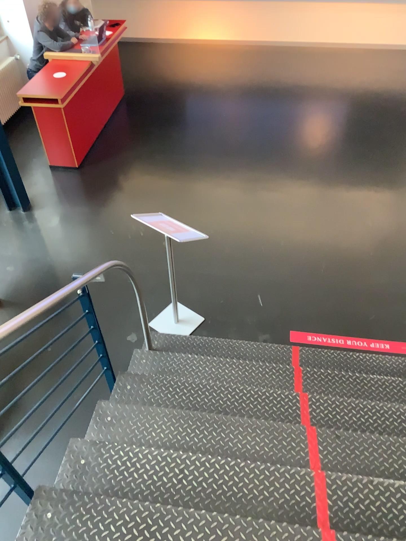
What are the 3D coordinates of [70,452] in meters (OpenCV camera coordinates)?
(-0.61, 0.86, 2.06)

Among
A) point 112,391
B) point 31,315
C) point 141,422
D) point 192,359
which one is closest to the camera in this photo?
point 31,315

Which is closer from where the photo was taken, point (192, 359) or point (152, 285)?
point (192, 359)

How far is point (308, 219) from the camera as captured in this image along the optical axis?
14.9ft

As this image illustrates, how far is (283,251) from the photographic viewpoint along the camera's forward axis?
4.22 meters

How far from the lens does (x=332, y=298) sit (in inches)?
150

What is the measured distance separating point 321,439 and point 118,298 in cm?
212

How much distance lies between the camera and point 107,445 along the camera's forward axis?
2.15m

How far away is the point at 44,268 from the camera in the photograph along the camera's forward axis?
13.6 feet

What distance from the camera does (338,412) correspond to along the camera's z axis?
2465 mm

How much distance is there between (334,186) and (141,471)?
3.88m

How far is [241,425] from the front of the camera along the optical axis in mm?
2330

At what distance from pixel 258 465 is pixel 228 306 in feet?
6.01

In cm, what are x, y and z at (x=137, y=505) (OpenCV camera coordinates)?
(-25, 94, 176)

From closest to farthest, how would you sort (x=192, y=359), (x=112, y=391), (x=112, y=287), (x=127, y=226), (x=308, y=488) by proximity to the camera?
(x=308, y=488) < (x=112, y=391) < (x=192, y=359) < (x=112, y=287) < (x=127, y=226)

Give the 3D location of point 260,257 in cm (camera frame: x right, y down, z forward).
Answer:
(54, -6, 418)

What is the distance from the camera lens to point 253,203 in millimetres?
4762

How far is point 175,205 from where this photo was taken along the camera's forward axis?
4.70 m

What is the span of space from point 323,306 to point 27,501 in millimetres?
2671

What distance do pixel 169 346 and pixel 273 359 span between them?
75cm

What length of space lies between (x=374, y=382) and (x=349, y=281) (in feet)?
4.13

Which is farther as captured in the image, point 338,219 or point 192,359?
point 338,219

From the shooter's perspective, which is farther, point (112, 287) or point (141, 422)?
point (112, 287)
